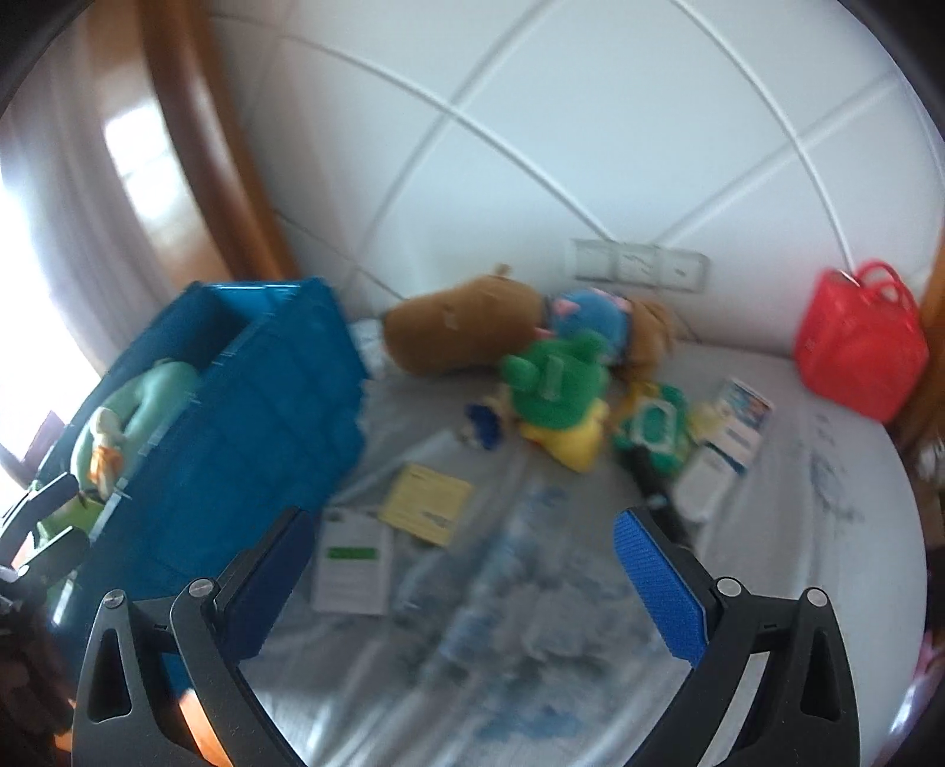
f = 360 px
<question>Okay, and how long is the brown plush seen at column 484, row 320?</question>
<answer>about 11.1 inches</answer>
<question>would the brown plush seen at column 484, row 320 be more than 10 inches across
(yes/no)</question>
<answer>no</answer>
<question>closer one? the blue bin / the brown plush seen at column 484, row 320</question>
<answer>the blue bin</answer>
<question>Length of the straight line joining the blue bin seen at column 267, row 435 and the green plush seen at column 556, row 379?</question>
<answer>about 12.9 inches</answer>
